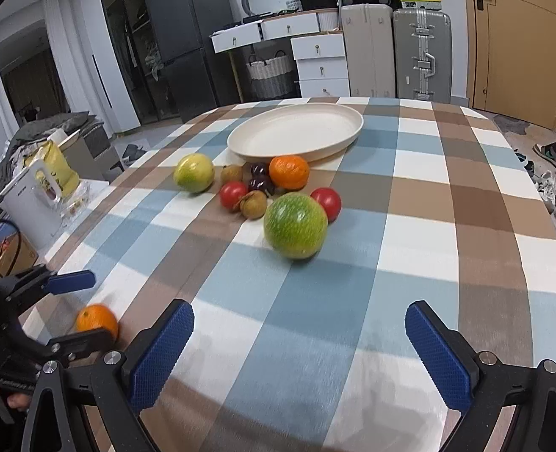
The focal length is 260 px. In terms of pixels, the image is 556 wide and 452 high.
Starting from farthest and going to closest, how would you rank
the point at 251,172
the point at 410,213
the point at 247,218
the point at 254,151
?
the point at 254,151, the point at 251,172, the point at 247,218, the point at 410,213

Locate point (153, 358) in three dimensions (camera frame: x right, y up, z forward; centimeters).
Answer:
(-4.2, -4.3, 7.2)

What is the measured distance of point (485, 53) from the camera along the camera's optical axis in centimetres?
130.0

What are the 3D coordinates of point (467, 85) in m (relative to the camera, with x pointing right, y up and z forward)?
(1.611, 1.249, 1.560)

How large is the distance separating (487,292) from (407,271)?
75 millimetres

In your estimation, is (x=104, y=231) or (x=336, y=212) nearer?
(x=336, y=212)

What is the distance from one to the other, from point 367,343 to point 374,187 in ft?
0.606

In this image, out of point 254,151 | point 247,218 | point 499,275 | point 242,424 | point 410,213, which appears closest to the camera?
point 242,424

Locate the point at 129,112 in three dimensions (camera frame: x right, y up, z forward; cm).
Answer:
(-199.4, 150.2, 280.6)

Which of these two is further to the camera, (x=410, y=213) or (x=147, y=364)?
(x=410, y=213)

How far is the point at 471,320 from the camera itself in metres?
0.144

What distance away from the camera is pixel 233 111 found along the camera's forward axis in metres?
0.626

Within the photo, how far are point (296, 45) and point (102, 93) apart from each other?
292.9 cm

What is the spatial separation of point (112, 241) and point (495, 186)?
0.510 m

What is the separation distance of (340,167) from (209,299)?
0.746 feet

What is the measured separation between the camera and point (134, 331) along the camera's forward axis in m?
0.195

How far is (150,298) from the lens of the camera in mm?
221

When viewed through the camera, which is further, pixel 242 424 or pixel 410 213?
pixel 410 213

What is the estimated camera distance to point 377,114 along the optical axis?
1.474ft

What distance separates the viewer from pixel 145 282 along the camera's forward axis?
0.238 m

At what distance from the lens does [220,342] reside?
18.1cm

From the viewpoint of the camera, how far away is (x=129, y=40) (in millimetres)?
2056

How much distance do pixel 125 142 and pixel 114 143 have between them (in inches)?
15.34
